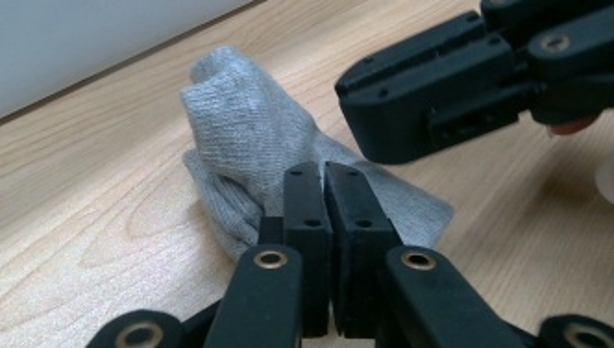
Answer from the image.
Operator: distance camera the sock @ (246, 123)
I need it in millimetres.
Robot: 93
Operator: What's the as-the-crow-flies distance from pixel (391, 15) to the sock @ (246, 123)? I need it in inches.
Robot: 7.0
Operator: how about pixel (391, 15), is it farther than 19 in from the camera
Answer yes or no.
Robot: no
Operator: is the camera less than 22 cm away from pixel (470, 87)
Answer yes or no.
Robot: yes
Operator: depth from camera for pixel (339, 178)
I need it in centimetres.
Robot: 9.3
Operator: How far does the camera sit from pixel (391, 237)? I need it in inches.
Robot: 2.7
